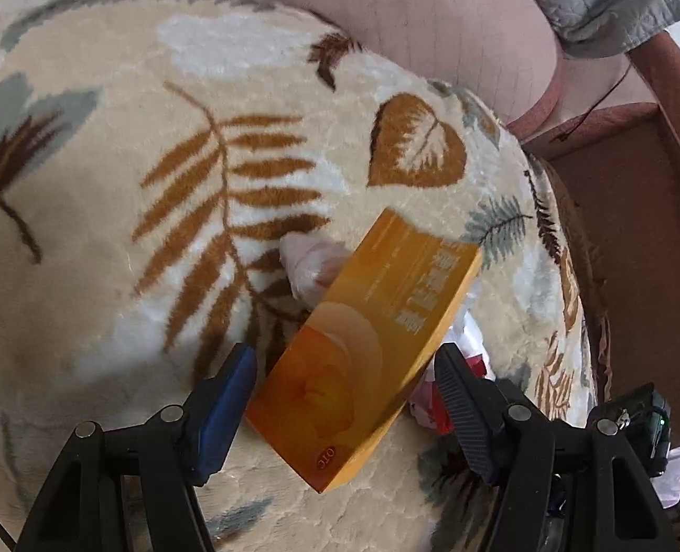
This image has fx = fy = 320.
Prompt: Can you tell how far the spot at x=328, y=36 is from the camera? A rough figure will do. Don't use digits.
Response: twenty-four centimetres

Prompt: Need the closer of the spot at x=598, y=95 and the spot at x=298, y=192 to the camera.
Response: the spot at x=298, y=192

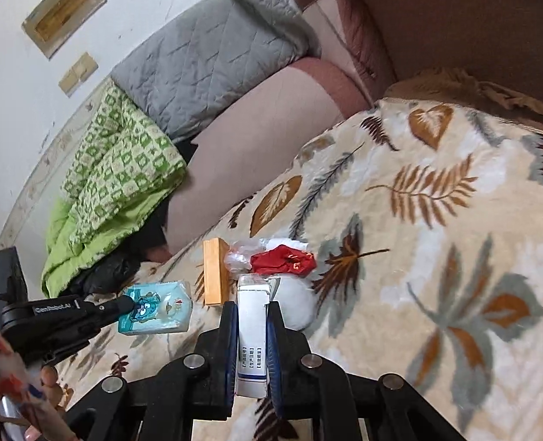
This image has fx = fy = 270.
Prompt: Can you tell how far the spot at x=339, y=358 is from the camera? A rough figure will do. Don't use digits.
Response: twenty-two centimetres

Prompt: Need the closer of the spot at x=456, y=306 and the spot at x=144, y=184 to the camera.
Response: the spot at x=456, y=306

